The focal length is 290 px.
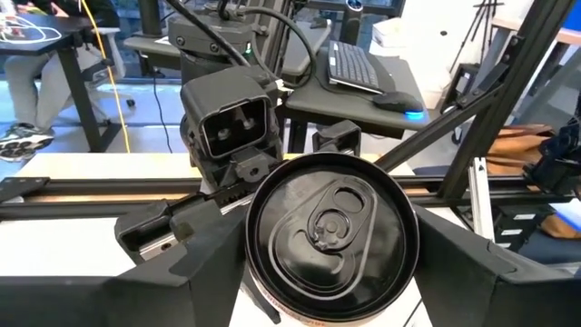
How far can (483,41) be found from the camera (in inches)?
96.80

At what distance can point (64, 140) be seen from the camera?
75.71 inches

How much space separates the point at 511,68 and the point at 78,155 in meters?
0.691

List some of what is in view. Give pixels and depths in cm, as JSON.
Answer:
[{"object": "upright black-topped white beverage can", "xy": [331, 237], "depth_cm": 9.1}]

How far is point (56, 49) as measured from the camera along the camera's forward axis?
1484 mm

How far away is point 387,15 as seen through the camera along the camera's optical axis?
2553mm

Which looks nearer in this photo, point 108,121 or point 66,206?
point 66,206

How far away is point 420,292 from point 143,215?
15.0 cm

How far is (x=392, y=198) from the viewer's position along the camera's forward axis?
0.322ft

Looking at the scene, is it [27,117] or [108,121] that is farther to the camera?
[108,121]

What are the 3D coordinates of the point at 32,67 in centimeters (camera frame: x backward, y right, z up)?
(-165.1, -148.0, 56.2)

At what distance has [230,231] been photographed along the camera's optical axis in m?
0.083

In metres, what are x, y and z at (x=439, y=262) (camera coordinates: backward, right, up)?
(-0.078, 0.039, -0.026)

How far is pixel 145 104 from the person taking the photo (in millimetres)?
2328

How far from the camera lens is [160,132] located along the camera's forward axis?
2.084 metres

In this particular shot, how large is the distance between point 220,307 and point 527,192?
2.191 feet

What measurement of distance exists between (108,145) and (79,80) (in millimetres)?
414
